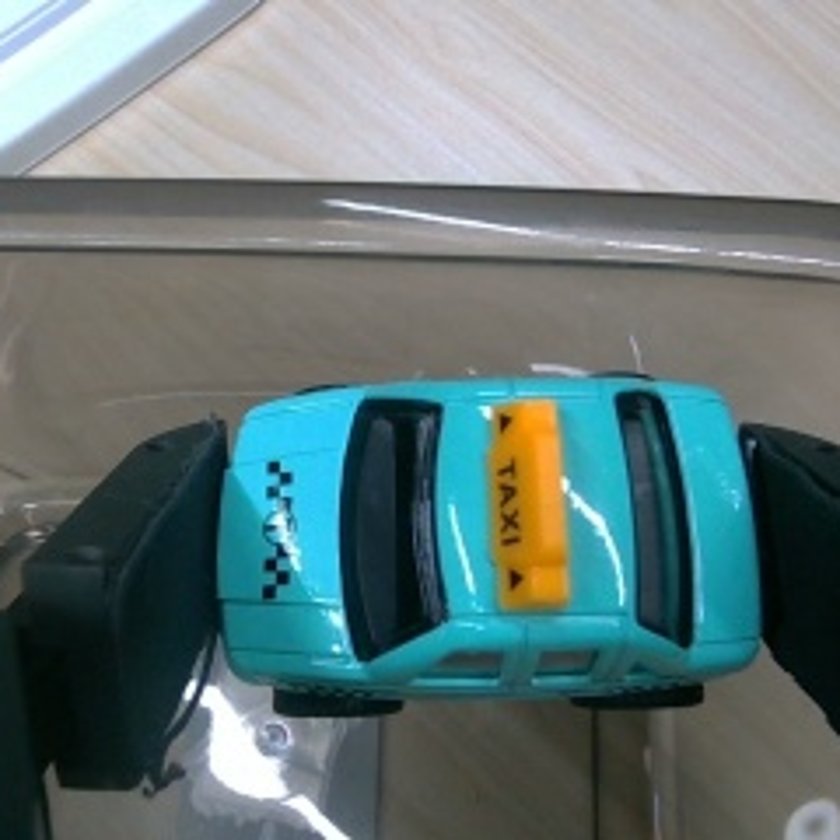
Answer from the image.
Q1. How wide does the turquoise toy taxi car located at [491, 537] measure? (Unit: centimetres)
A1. 3.3

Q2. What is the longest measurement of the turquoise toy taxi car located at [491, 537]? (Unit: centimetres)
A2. 5.7

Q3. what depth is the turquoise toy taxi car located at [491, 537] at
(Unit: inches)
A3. 3.1

